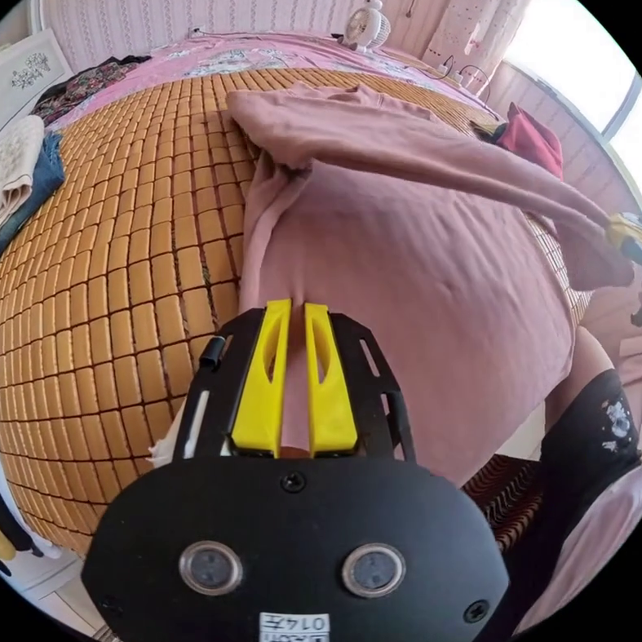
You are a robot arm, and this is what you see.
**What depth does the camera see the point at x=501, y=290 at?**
23 cm

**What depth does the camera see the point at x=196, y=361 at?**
15 cm

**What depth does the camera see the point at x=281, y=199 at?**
19 cm

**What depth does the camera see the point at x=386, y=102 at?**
31 cm

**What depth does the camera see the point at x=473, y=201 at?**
27 cm

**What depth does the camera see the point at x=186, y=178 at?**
20 cm

